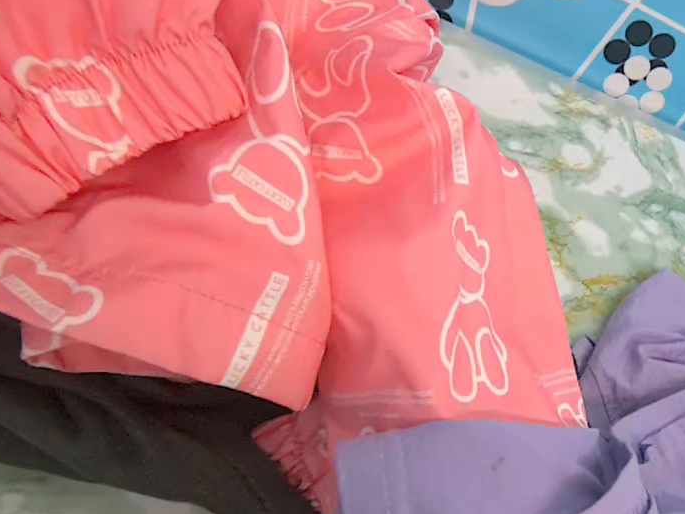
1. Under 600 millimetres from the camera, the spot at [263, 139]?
Yes
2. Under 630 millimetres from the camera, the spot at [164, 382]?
Yes
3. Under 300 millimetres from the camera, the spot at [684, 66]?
No
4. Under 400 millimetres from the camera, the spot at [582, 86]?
No
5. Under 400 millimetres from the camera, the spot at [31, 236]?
Yes
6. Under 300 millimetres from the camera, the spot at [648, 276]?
No
